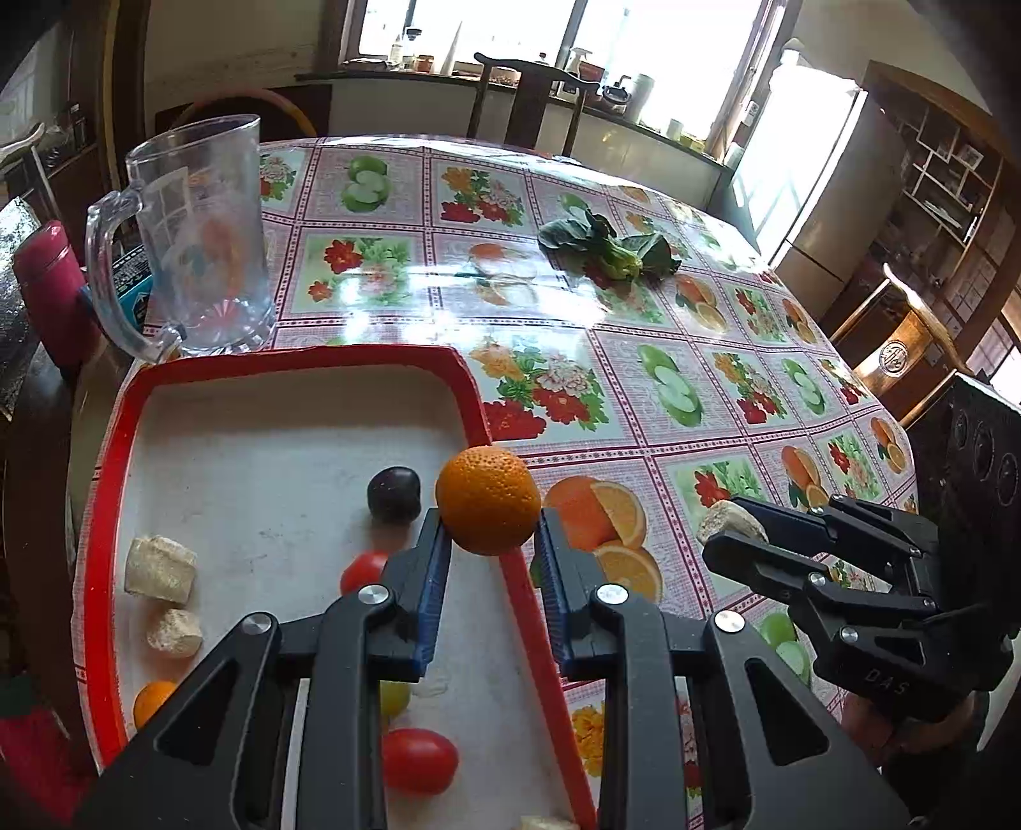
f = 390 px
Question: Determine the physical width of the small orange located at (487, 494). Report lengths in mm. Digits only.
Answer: 28

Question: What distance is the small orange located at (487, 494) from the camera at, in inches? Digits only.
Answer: 4.2

